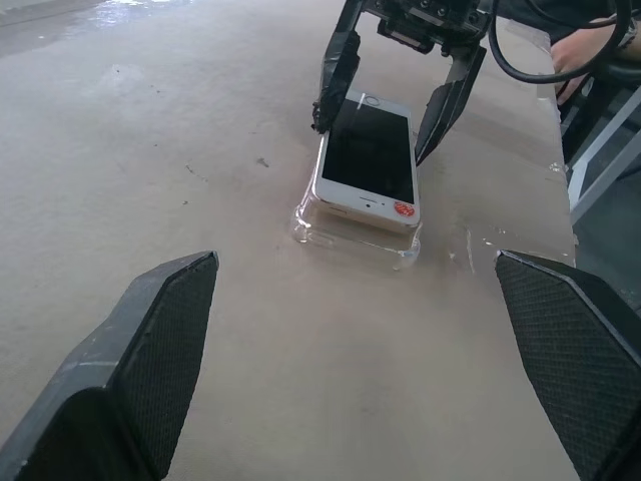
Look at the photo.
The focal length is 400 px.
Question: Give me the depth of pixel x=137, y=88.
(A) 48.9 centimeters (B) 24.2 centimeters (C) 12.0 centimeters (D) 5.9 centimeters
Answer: B

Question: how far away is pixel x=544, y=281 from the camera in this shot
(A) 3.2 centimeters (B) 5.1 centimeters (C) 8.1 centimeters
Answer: C

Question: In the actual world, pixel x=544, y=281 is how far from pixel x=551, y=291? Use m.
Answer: 0.003 meters.

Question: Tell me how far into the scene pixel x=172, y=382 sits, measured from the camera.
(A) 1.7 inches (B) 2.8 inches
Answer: B

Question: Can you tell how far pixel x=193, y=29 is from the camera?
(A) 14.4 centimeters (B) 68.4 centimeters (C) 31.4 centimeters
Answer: C

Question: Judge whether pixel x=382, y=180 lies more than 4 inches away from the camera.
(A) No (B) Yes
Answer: B

